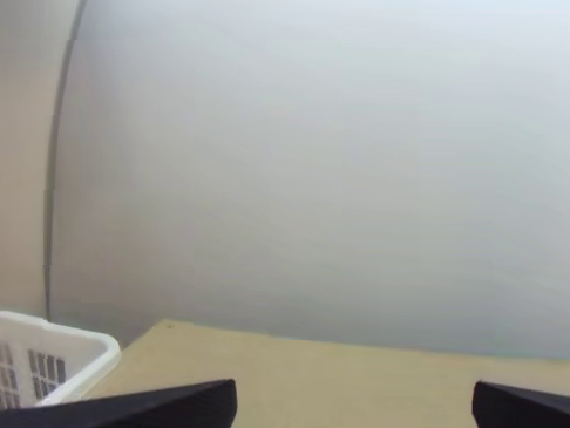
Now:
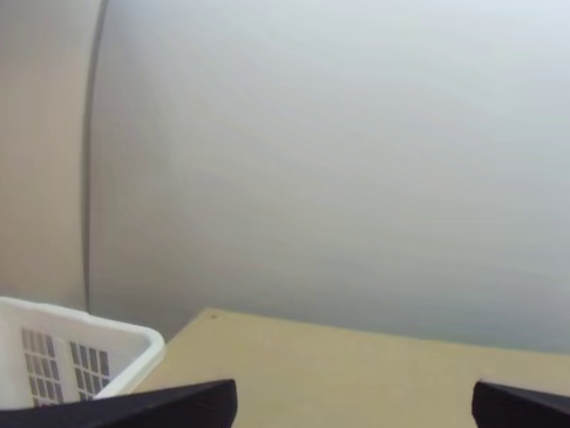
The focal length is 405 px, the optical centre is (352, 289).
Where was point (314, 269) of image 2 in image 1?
[276, 279]
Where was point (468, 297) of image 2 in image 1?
[433, 305]
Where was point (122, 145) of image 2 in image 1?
[87, 155]
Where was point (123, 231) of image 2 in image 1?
[85, 242]
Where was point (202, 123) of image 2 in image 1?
[166, 132]
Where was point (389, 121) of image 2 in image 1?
[352, 129]
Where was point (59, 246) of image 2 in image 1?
[21, 258]
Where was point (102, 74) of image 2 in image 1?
[71, 83]
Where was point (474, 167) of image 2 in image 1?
[436, 173]
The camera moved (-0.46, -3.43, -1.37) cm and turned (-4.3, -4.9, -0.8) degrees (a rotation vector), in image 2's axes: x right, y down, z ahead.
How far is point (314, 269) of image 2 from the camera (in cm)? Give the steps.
Match in image 1: (276, 279)
Lens distortion: small
Corrected for the turn = (276, 279) rotated by (4.3, 4.9, 0.8) degrees = (311, 248)
Shift in y = 248 − 269 = -21 px
Pixels from centre = 248 − 289 = -41 px
Depth = (focal length × move down − pixels from centre × move ahead) / shift = (405 × (-3.43) − (-41) × (-1.37)) / (-21) = (-1389.15 − 56.17) / (-21) = -1445.32 / (-21) = 68.8 cm
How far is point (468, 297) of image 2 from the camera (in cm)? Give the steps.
Match in image 1: (433, 305)
Lens distortion: small
Corrected for the turn = (433, 305) rotated by (4.3, 4.9, 0.8) degrees = (470, 276)
Shift in y = 276 − 297 = -21 px
Pixels from centre = 276 − 289 = -13 px
Depth = (focal length × move down − pixels from centre × move ahead) / shift = (405 × (-3.43) − (-13) × (-1.37)) / (-21) = (-1389.15 − 17.81) / (-21) = -1406.96 / (-21) = 67.0 cm
